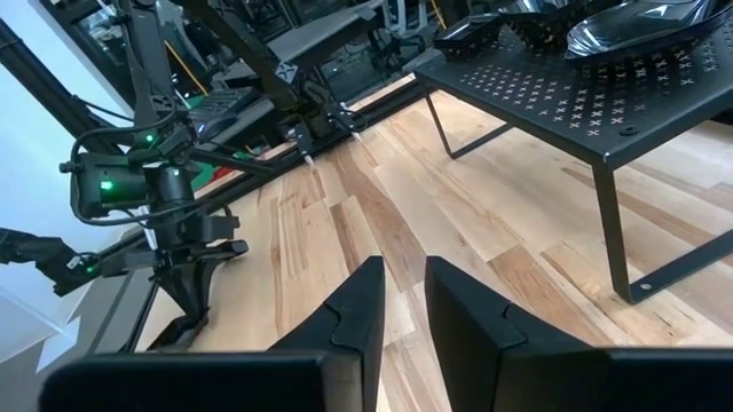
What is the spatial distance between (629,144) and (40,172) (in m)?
3.411

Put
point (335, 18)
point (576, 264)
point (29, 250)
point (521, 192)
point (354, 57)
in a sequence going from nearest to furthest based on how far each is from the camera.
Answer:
point (576, 264) < point (521, 192) < point (29, 250) < point (335, 18) < point (354, 57)

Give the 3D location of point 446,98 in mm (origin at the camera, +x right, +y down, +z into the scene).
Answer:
(138, -204, 707)

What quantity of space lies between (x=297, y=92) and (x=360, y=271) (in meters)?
0.646

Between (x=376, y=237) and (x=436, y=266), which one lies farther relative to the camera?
(x=376, y=237)

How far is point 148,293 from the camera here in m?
0.614

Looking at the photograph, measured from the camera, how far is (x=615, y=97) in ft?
0.781

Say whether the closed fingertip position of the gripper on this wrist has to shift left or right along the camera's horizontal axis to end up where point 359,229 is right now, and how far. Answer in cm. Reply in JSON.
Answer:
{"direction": "left", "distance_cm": 3.0}

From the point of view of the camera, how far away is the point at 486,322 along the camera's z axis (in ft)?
0.216

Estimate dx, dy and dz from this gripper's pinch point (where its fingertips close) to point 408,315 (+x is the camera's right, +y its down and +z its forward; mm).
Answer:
(22, 85, 241)

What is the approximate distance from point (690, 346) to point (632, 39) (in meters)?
0.197

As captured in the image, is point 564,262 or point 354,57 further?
point 354,57

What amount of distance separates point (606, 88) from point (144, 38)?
52.0 centimetres

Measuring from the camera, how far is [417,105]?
0.738 meters

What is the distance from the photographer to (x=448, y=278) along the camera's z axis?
8.7cm

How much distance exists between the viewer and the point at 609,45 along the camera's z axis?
0.780 feet

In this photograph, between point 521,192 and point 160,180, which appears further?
point 160,180

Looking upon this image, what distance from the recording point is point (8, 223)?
2.379m

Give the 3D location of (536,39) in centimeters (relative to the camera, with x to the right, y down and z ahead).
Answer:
(15.2, -15.6, 34.4)

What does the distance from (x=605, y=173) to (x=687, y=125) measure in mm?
50

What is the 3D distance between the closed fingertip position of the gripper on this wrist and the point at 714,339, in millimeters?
247

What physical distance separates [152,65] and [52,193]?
114.75 inches

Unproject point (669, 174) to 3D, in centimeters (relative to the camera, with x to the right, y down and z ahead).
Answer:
(27.7, -3.0, 34.5)

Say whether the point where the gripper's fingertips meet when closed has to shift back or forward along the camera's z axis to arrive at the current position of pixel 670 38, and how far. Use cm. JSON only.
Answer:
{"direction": "forward", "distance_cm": 10.8}

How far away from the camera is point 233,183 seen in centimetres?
79.7

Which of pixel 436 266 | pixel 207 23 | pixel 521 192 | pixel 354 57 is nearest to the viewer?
pixel 436 266

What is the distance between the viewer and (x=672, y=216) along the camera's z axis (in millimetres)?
310
